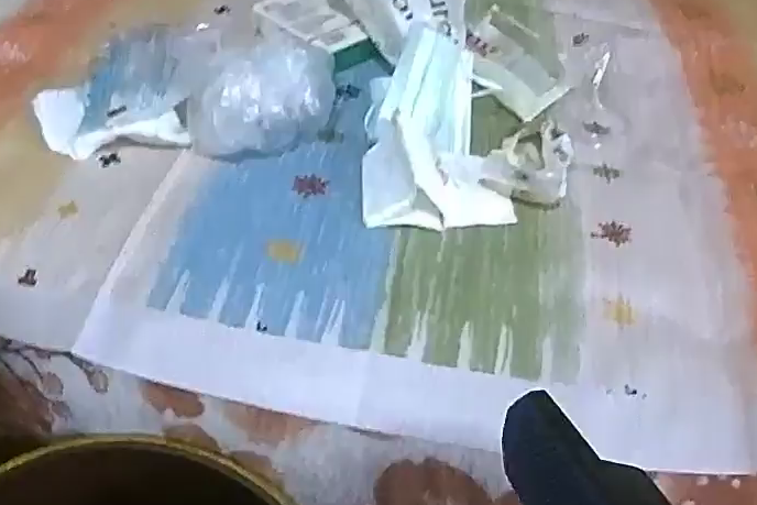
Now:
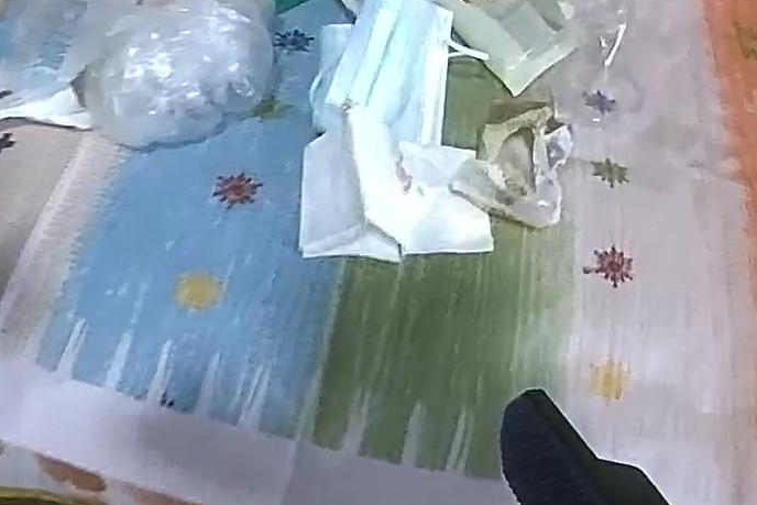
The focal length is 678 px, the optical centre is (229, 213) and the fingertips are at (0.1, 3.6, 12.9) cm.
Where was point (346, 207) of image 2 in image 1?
[400, 187]
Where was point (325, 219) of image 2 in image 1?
[382, 198]
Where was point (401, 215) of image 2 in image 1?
[442, 197]
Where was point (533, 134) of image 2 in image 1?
[541, 139]
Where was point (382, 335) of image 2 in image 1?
[433, 279]
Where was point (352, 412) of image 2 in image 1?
[414, 330]
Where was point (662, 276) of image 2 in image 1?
[657, 242]
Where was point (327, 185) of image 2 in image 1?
[383, 175]
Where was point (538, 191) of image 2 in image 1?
[548, 170]
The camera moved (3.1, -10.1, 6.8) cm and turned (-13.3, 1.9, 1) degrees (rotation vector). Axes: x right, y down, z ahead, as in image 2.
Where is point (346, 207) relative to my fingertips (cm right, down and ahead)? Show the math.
Same point in image 1: (400, 187)
Lens distortion: small
Corrected for the turn = (400, 187) rotated by (13.3, -1.9, -1) degrees = (380, 23)
Parallax in y = 23 − 207 = -184 px
Pixels from centre = 23 − 213 = -190 px
Depth = (focal length × move down − pixels from centre × move ahead) / parallax = (678 × (-10.1) − (-190) × 6.8) / (-184) = (-6847.8 − (-1292)) / (-184) = -5555.8 / (-184) = 30.2 cm
Right of the camera = (x − centre x) × depth / focal length = (346 − 229) × 30.2 / 678 = 5.2 cm
Down from the camera = (y − centre y) × depth / focal length = (207 − 213) × 30.2 / 678 = -0.3 cm
From the fingertips = (right, down, depth) − fingertips = (5.2, -0.3, 30.2) − (0.1, 3.6, 12.9) = (5.1, -3.9, 17.3) cm
Would the fingertips close on that exact spot? no
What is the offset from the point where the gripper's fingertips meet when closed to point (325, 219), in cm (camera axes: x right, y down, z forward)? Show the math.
Same point in image 1: (382, 198)
Lens distortion: small
Corrected for the turn = (382, 198) rotated by (13.3, -1.9, -1) degrees = (361, 35)
Parallax in y = 35 − 219 = -184 px
Pixels from centre = 35 − 213 = -178 px
Depth = (focal length × move down − pixels from centre × move ahead) / parallax = (678 × (-10.1) − (-178) × 6.8) / (-184) = (-6847.8 − (-1210.4)) / (-184) = -5637.4 / (-184) = 30.6 cm
Right of the camera = (x − centre x) × depth / focal length = (325 − 229) × 30.6 / 678 = 4.3 cm
Down from the camera = (y − centre y) × depth / focal length = (219 − 213) × 30.6 / 678 = 0.3 cm
From the fingertips = (right, down, depth) − fingertips = (4.3, 0.3, 30.6) − (0.1, 3.6, 12.9) = (4.2, -3.3, 17.7) cm
Would the fingertips close on that exact spot? no
